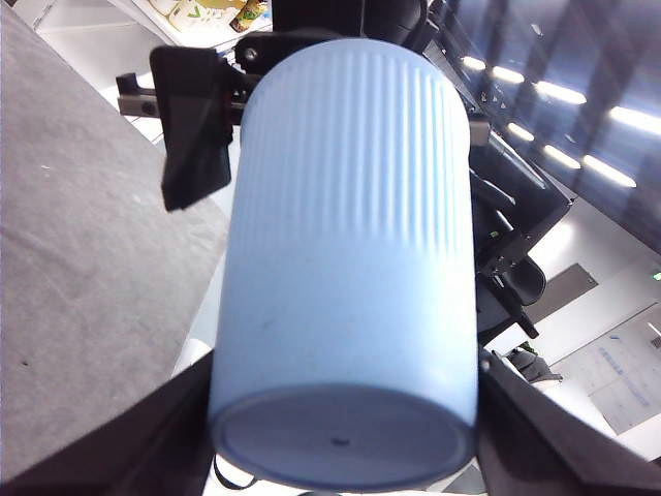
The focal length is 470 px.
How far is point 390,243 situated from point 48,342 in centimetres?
45.4

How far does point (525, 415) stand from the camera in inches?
3.47

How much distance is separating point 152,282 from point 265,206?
56.1 cm

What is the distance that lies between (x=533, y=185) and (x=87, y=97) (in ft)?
2.33

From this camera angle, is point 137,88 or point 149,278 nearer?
point 137,88

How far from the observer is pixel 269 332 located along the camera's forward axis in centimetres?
8.4

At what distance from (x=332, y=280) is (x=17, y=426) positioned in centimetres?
40.0

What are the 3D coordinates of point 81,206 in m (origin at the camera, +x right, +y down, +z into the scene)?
(-0.330, -0.052, 0.593)

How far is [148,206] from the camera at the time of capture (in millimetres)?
711

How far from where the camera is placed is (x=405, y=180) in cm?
9.7

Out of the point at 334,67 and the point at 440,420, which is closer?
the point at 440,420

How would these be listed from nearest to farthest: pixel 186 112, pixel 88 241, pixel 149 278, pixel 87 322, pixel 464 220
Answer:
pixel 464 220, pixel 186 112, pixel 87 322, pixel 88 241, pixel 149 278

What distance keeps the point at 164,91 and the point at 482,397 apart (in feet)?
0.50

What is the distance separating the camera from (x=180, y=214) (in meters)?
0.77

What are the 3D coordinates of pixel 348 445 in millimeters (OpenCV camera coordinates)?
(1, 40, 94)

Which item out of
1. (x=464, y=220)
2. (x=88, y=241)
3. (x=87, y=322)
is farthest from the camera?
(x=88, y=241)

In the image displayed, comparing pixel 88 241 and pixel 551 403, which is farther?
pixel 88 241

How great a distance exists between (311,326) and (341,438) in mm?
26

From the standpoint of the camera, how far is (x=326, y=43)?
4.41 inches

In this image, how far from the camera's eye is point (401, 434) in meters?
0.09

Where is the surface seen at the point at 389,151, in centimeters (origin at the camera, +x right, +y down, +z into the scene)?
(1.0, -2.0, 9.8)

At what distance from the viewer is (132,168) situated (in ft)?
2.45

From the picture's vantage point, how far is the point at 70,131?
0.68 meters
